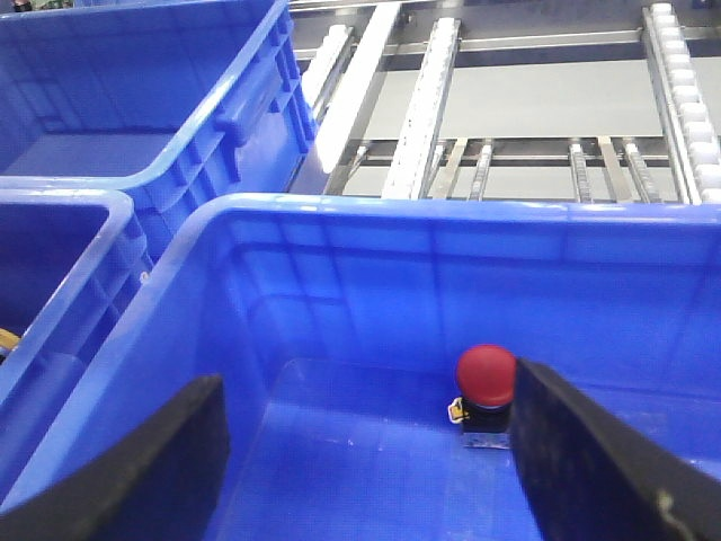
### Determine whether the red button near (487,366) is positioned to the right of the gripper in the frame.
yes

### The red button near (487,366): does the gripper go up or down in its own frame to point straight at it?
down

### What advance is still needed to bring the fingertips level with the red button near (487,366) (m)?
0.172

